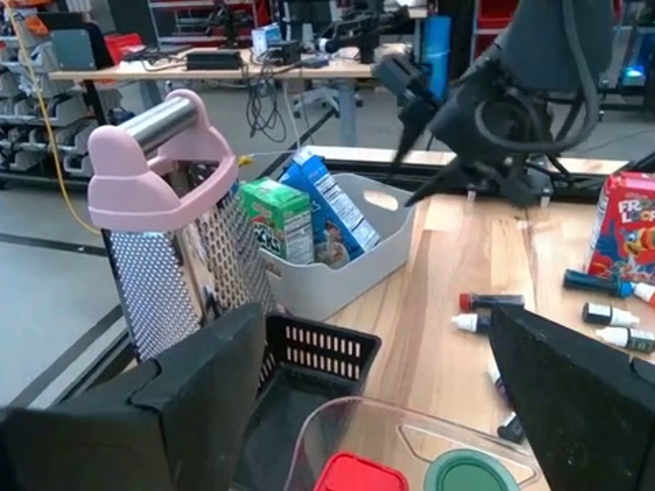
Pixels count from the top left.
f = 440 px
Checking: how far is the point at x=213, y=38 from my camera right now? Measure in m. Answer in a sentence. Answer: Seen from the camera, the point at x=213, y=38 lies at a depth of 2.726 m.
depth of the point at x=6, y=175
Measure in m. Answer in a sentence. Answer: From the viewpoint of this photo, the point at x=6, y=175 is 2.929 m away.
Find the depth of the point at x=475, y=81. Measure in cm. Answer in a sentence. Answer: In camera coordinates, the point at x=475, y=81 has a depth of 31.6 cm.
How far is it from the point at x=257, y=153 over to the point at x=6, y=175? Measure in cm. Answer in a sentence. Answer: Measured in 3D, the distance from the point at x=257, y=153 to the point at x=6, y=175 is 163.4 cm.
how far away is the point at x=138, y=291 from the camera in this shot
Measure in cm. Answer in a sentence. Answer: The camera is separated from the point at x=138, y=291 by 33.3 cm.
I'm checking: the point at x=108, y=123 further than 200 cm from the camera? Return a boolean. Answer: true
